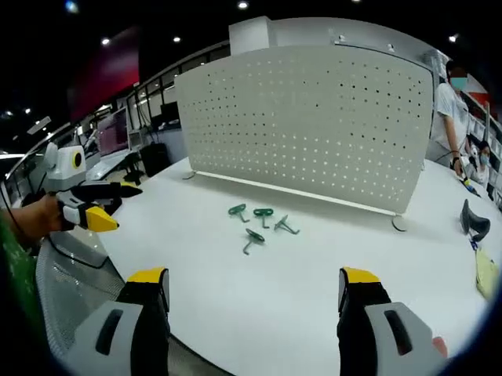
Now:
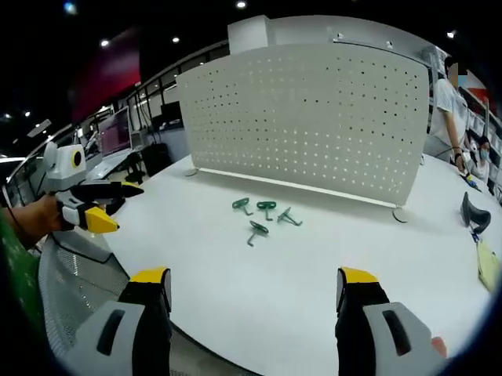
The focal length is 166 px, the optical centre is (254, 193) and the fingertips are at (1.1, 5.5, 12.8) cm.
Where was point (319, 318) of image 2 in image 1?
[318, 324]
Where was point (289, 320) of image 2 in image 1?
[285, 328]
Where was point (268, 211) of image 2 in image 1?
[265, 219]
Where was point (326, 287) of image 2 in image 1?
[324, 293]
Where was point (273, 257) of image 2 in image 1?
[269, 266]
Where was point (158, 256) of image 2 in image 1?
[156, 258]
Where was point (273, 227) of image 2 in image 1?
[269, 235]
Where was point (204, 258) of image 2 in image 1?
[200, 264]
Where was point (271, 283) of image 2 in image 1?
[266, 292]
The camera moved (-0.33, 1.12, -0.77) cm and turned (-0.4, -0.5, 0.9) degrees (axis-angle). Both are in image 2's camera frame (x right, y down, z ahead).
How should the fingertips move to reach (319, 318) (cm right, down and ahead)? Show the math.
Match in image 1: (318, 324)
Lens distortion: too large to triangulate
Depth: about 16.4 cm
Right of the camera: about 8.9 cm
Down from the camera: about 17.0 cm
From the fingertips = (right, down, depth) - fingertips = (8.9, 17.0, 16.4) - (1.1, 5.5, 12.8) = (7.8, 11.5, 3.6) cm
Is that point where the fingertips would close? no
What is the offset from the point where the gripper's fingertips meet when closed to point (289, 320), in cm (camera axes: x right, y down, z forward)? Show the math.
Match in image 1: (285, 328)
Lens distortion: too large to triangulate
Depth: about 17.0 cm
Right of the camera: about 4.7 cm
Down from the camera: about 17.1 cm
From the fingertips = (right, down, depth) - fingertips = (4.7, 17.1, 17.0) - (1.1, 5.5, 12.8) = (3.6, 11.6, 4.2) cm
Is that point where the fingertips would close? no
